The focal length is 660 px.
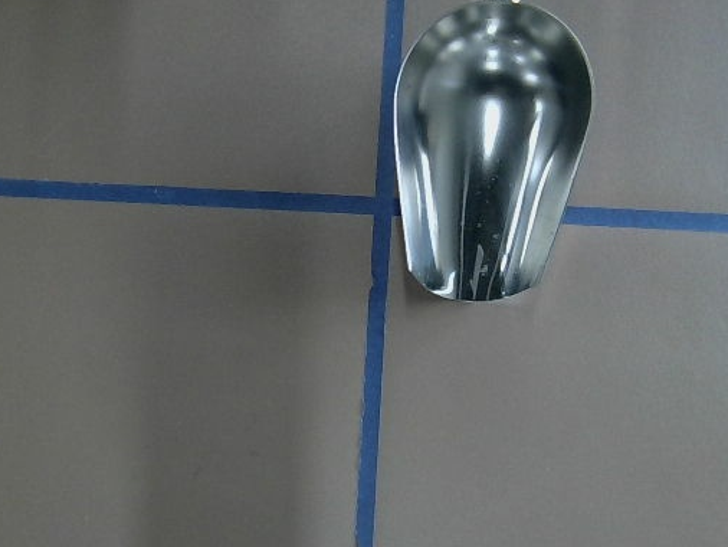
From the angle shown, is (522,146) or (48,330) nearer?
(522,146)

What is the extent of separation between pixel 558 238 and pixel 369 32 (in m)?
0.15

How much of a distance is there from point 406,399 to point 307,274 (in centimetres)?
8.7

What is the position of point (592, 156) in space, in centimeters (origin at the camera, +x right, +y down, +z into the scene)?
(12.5, -6.4, 36.5)

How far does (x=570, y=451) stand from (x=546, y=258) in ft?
0.35

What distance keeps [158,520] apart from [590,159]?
1.009ft

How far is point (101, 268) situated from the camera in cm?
37.0

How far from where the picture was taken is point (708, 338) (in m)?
0.36

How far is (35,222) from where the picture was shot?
0.37 metres

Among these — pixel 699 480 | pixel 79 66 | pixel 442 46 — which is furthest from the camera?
pixel 79 66

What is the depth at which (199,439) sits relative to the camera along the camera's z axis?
362 millimetres

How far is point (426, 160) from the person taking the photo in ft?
1.12

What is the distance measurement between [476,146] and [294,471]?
198mm

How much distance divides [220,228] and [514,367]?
0.584ft

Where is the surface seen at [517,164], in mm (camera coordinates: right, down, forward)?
(77, -55, 337)

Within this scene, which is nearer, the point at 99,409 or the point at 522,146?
the point at 522,146

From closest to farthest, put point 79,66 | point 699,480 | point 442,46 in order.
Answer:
point 442,46 → point 699,480 → point 79,66

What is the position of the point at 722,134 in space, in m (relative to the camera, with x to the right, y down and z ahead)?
(0.196, -0.076, 0.362)

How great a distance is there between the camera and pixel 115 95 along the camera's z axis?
37.6cm

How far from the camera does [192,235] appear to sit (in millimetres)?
370

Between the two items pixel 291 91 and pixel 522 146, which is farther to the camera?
pixel 291 91

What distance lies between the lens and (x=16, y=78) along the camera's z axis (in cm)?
37.9

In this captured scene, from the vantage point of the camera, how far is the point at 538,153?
0.33 metres
